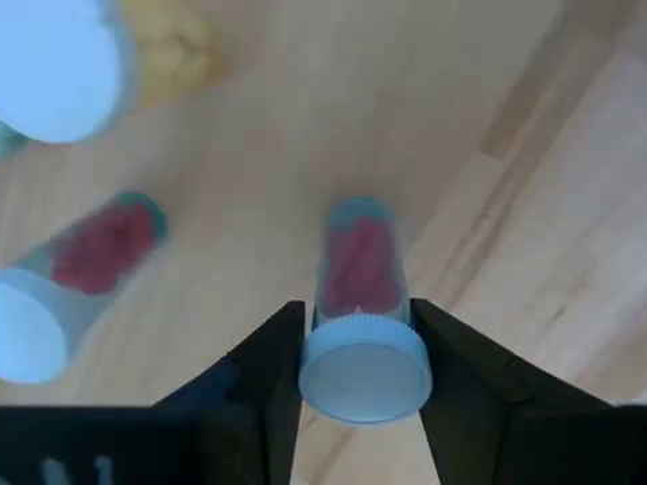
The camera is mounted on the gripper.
[request] Which one is closer to the lens, the spot at (77, 54) or the small bottle seen at (359, 317), in this image? Answer in JSON.
[reply] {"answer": "spot at (77, 54)"}
[request] Work out whether the spot at (28, 218) or the spot at (539, 383) is the more distant one. Answer in JSON.
[reply] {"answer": "spot at (28, 218)"}
[request] I need to know which is nearer the camera, the spot at (582, 55) or the spot at (161, 173). Answer in JSON.
[reply] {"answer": "spot at (161, 173)"}
